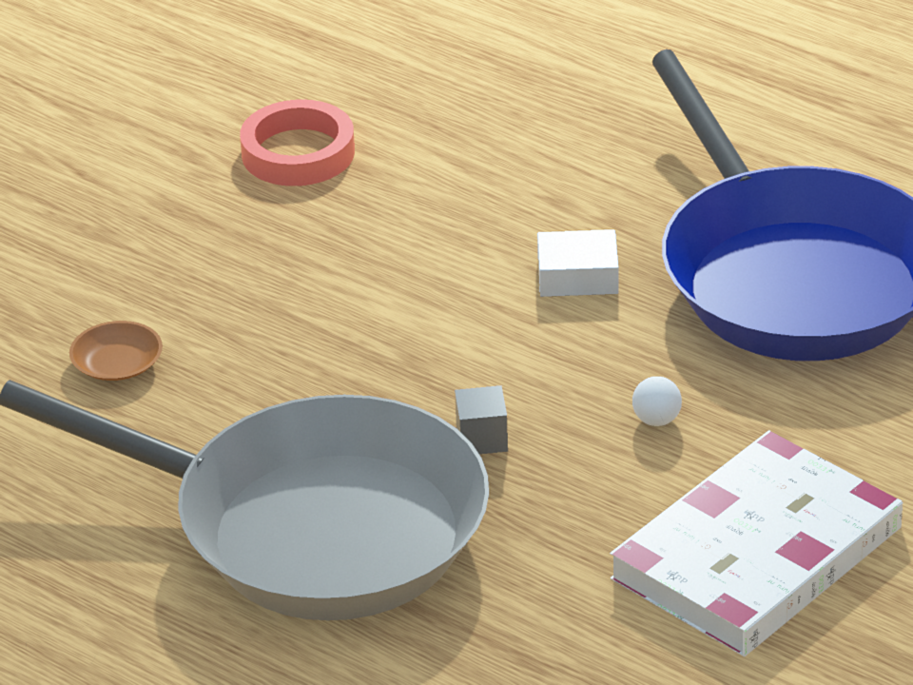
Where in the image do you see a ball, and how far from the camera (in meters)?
[656,401], 2.656 meters

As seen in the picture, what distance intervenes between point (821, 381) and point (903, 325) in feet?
0.30

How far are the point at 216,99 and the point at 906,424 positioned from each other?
76.8 centimetres

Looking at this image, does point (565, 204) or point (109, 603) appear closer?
point (109, 603)

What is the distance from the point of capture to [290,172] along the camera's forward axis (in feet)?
9.69

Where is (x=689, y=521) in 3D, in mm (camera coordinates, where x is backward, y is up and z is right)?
(-2550, -138, 179)

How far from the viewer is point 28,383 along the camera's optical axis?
2.75m

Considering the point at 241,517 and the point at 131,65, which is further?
the point at 131,65

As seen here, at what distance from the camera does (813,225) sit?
2883mm

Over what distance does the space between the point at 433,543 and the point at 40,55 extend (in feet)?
2.65

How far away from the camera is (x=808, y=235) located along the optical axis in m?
2.87

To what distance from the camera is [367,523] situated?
2.60 meters

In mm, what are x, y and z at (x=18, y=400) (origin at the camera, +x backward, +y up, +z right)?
(-2628, -45, -346)

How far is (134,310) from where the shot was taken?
2827mm

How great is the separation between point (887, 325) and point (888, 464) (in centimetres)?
13.6

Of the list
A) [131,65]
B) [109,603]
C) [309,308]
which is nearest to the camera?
[109,603]

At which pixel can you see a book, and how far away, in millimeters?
[756,541], 2529 millimeters

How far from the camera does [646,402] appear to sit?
265.9 centimetres

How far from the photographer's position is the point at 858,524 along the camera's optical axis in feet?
8.34
